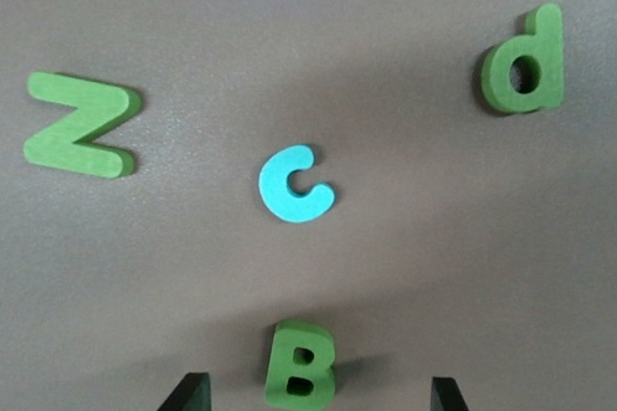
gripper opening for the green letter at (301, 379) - 2.2 centimetres.
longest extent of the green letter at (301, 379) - 3.3 centimetres.
